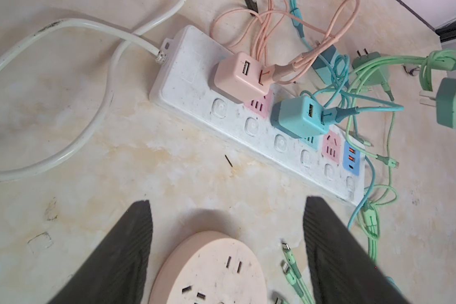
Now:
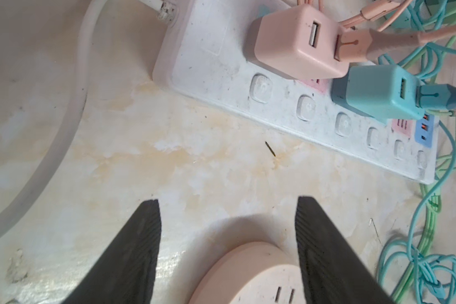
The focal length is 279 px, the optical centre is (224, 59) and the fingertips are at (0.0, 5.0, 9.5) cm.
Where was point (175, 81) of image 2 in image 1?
[164, 95]
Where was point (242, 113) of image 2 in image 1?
[206, 122]
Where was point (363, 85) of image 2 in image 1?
[287, 110]
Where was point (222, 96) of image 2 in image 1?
[193, 109]
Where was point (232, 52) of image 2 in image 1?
[201, 82]
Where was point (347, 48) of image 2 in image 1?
[264, 76]
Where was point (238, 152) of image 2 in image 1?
[204, 159]
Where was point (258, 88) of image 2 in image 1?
[217, 107]
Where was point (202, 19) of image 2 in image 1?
[183, 60]
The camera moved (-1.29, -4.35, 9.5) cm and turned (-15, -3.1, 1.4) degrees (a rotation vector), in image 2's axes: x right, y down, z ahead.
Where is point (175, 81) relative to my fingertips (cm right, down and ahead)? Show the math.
Same point in image 1: (164, 95)
Lens distortion: small
With the camera's turn undone = (164, 95) rotated by (15, 3.1, -1.4) degrees = (180, 23)
Disparity in y = 23 - 81 = -58 px
Pixels from centre = 23 - 59 = -36 px
Depth = (focal length * move down - pixels from centre * move ahead) / disparity = (279 * (-4.35) - (-36) * 9.5) / (-58) = (-1213.65 - (-342)) / (-58) = -871.65 / (-58) = 15.0 cm
Right of the camera = (x - centre x) * depth / focal length = (175 - 224) * 15.0 / 279 = -2.6 cm
Down from the camera = (y - centre y) * depth / focal length = (81 - 59) * 15.0 / 279 = 1.2 cm
From the fingertips = (right, down, depth) - fingertips = (-2.6, 1.2, 15.0) - (0.0, 5.0, 9.5) = (-2.6, -3.8, 5.5) cm
Between the fingers? no
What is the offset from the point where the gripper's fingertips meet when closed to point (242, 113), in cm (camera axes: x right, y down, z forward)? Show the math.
Same point in image 1: (206, 122)
Lens distortion: small
With the camera's turn undone = (206, 122) rotated by (15, 3.1, -1.4) degrees = (222, 48)
Disparity in y = 48 - 113 = -65 px
Pixels from centre = 48 - 59 = -11 px
Depth = (focal length * move down - pixels from centre * move ahead) / disparity = (279 * (-4.35) - (-11) * 9.5) / (-65) = (-1213.65 - (-104.5)) / (-65) = -1109.15 / (-65) = 17.1 cm
Right of the camera ~ 1.1 cm
Down from the camera ~ 3.1 cm
From the fingertips = (right, down, depth) - fingertips = (1.1, 3.1, 17.1) - (0.0, 5.0, 9.5) = (1.1, -1.9, 7.6) cm
Between the fingers? no
